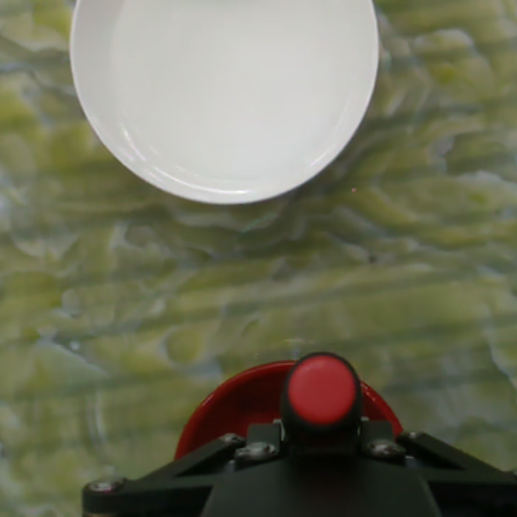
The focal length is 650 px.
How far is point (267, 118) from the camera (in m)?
0.446
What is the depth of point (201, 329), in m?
0.485
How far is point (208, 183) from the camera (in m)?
0.418
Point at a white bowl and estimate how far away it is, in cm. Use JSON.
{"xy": [224, 84], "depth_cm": 44.6}
